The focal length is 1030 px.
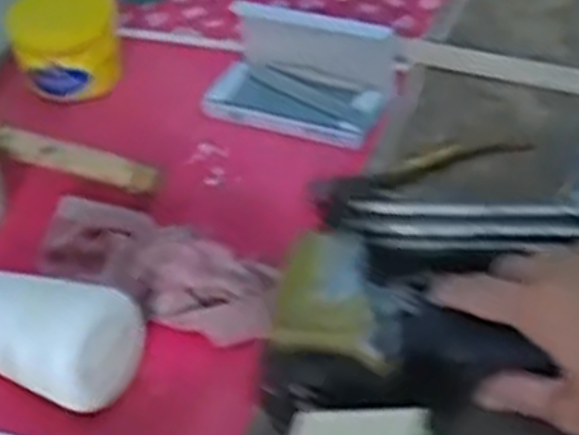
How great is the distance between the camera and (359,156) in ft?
2.36

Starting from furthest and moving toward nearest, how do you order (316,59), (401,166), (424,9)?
(424,9)
(316,59)
(401,166)

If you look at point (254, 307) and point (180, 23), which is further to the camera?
point (180, 23)

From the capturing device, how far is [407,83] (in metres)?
0.77

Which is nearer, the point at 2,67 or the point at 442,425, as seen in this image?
the point at 442,425

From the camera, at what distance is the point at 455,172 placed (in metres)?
0.70

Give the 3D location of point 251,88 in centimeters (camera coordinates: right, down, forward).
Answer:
(-2.8, -9.5, 75.8)

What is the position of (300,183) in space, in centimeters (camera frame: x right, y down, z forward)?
(0.7, -2.4, 72.4)

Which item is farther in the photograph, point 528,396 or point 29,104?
point 29,104

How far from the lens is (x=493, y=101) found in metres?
0.74

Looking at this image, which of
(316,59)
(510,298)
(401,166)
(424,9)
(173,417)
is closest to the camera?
(510,298)

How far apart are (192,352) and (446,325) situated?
0.15 metres

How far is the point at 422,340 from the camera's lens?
52.9cm

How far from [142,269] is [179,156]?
0.619 ft

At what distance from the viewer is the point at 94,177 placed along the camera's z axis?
0.69 meters

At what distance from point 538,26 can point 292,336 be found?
1.379 feet

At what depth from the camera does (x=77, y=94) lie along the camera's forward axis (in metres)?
0.79

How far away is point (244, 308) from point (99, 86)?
0.909 feet

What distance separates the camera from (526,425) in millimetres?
521

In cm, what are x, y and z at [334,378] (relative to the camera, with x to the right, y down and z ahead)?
(2.2, 7.8, 49.9)

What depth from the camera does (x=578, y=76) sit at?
0.74 m

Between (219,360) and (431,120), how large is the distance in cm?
26.3

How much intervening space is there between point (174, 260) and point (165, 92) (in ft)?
0.81
